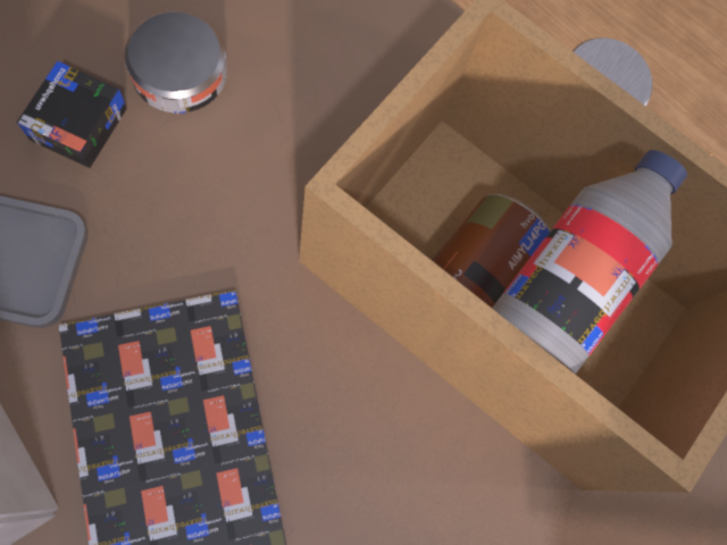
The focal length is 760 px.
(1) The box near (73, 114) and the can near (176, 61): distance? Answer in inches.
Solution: I'd say 3.8 inches.
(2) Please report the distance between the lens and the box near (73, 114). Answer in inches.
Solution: The depth is 24.4 inches.
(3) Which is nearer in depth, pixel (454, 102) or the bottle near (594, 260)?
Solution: The bottle near (594, 260) is the nearer one.
